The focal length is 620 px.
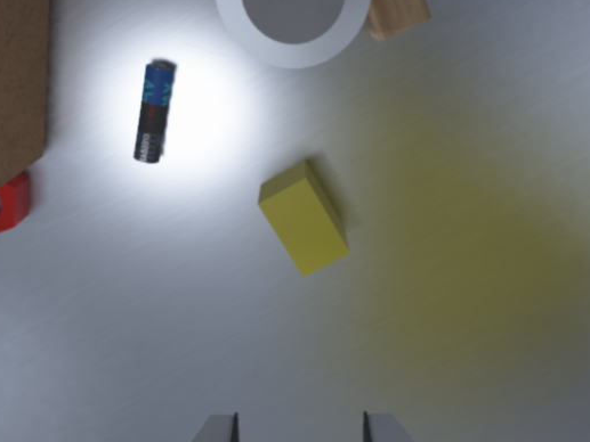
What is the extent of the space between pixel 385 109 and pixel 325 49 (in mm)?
121

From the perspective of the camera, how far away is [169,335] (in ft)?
1.253

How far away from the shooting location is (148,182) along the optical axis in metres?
0.346

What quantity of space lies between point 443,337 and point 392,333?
0.032 meters

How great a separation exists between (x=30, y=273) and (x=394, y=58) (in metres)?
0.242

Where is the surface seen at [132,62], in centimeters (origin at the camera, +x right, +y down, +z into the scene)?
(-8.4, -8.2, 32.2)

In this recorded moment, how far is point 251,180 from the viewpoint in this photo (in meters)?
0.346

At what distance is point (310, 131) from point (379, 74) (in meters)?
0.046

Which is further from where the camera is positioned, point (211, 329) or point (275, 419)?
point (275, 419)

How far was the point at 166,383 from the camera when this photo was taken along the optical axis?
0.395m

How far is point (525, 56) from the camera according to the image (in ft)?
1.056

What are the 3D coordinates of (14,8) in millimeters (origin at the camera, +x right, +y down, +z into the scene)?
(-122, -93, 273)

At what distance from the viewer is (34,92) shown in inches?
12.29

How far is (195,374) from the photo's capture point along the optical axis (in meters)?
0.392

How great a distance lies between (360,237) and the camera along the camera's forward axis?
0.358 m
